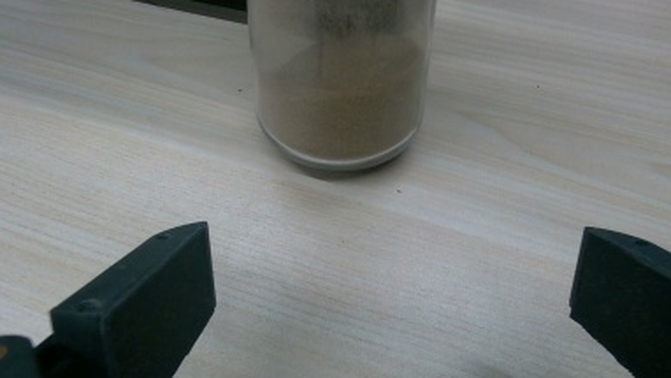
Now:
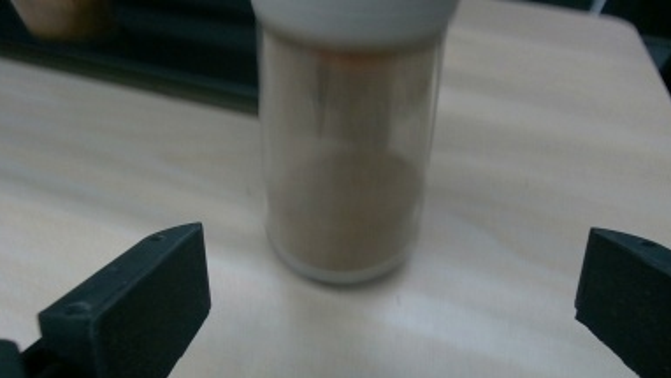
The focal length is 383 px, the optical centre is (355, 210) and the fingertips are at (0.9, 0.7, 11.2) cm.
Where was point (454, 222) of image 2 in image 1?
[458, 119]
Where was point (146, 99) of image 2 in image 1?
[131, 4]
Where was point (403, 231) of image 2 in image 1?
[403, 115]
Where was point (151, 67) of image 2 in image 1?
out of view
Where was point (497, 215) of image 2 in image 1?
[506, 116]
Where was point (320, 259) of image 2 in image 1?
[315, 147]
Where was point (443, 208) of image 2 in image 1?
[447, 106]
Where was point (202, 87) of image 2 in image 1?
out of view
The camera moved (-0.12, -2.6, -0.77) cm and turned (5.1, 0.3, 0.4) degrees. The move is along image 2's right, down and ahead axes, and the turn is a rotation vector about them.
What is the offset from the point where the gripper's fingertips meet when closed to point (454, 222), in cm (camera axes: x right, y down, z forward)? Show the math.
Same point in image 1: (458, 119)
Lens distortion: small
Corrected for the turn = (458, 119) rotated by (-5.1, -0.3, -0.4) degrees = (454, 154)
Parallax in y = 154 - 222 = -68 px
Pixels from centre = 154 - 210 = -56 px
Depth = (focal length * move down - pixels from centre * move ahead) / parallax = (383 * (-2.6) - (-56) * (-0.77)) / (-68) = (-995.8 - 43.12) / (-68) = -1038.92 / (-68) = 15.3 cm
Right of the camera = (x - centre x) * depth / focal length = (454 - 355) * 15.3 / 383 = 4.0 cm
Down from the camera = (y - centre y) * depth / focal length = (222 - 210) * 15.3 / 383 = 0.5 cm
Offset = (right, down, depth) - fingertips = (4.0, 0.5, 15.3) - (0.9, 0.7, 11.2) = (3.1, -0.2, 4.1) cm
Is that point where the fingertips would close? no
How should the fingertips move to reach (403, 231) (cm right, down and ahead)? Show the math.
Same point in image 1: (403, 115)
Lens distortion: small
Corrected for the turn = (403, 115) rotated by (-5.1, -0.3, -0.4) degrees = (400, 150)
Parallax in y = 150 - 231 = -81 px
Pixels from centre = 150 - 210 = -60 px
Depth = (focal length * move down - pixels from centre * move ahead) / parallax = (383 * (-2.6) - (-60) * (-0.77)) / (-81) = (-995.8 - 46.2) / (-81) = -1042 / (-81) = 12.9 cm
Right of the camera = (x - centre x) * depth / focal length = (403 - 355) * 12.9 / 383 = 1.6 cm
Down from the camera = (y - centre y) * depth / focal length = (231 - 210) * 12.9 / 383 = 0.7 cm
Offset = (right, down, depth) - fingertips = (1.6, 0.7, 12.9) - (0.9, 0.7, 11.2) = (0.7, 0.0, 1.7) cm
Is that point where the fingertips would close? maybe
